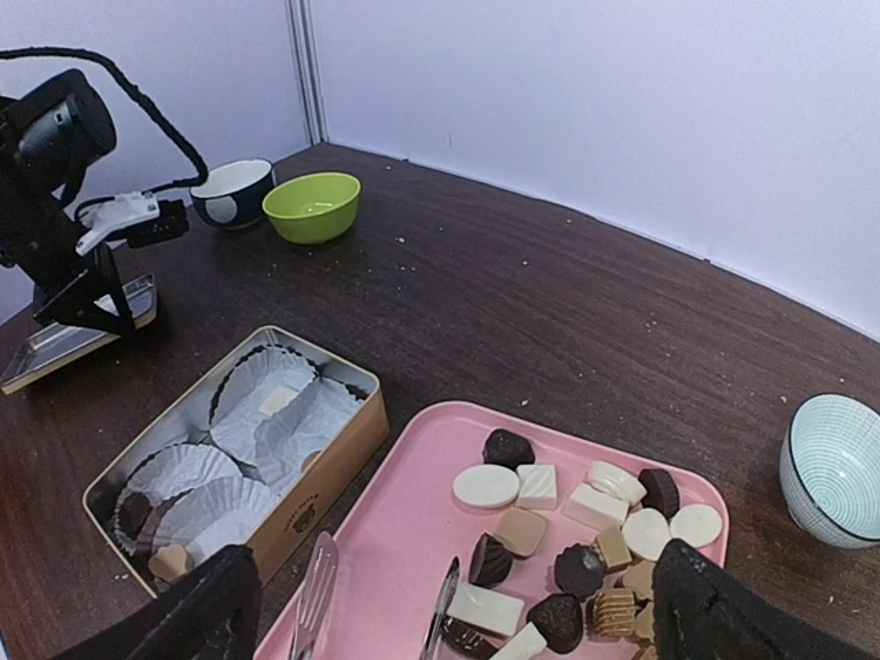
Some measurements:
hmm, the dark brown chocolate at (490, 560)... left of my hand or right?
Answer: right
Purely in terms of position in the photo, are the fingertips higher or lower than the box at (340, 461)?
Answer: lower
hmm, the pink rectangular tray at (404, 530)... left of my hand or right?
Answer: left
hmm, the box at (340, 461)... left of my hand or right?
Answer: left
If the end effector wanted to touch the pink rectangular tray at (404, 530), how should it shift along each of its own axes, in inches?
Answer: 1.1 inches to the left, 5.1 inches down, 5.0 inches forward
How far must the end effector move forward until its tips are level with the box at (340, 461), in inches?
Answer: ~5.9 inches
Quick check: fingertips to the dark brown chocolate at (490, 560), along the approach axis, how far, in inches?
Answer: ~3.6 inches
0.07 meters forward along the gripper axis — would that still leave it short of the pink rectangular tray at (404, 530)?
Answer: yes
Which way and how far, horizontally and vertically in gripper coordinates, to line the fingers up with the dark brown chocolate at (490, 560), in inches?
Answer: 0.8 inches to the right, 4.5 inches down
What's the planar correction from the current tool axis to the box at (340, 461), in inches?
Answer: 2.6 inches to the left, 3.7 inches down
